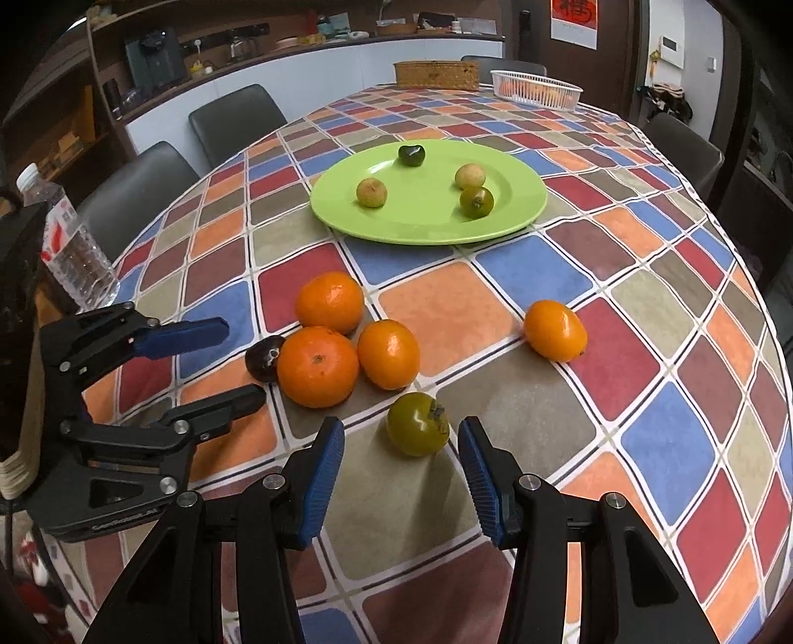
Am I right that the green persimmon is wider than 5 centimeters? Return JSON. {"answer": false}
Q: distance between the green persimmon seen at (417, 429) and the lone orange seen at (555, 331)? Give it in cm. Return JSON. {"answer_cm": 8.5}
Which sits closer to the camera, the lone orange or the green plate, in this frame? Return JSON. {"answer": "lone orange"}
